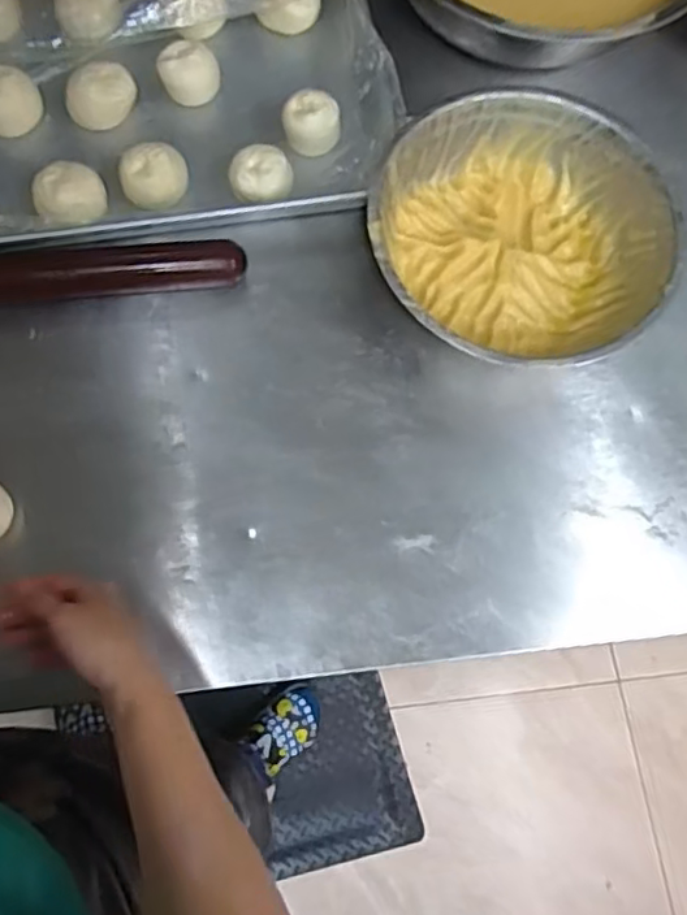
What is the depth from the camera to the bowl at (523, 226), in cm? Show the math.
Edges: (366, 222), (681, 222)
Real size across the line of sight ≈ 26.9 cm
Apparent size = 681 − 366 = 315 px
Focal length ≈ 740 px
Depth = focal length × real size / apparent size = 740 × 26.9 / 315 = 63.2 cm
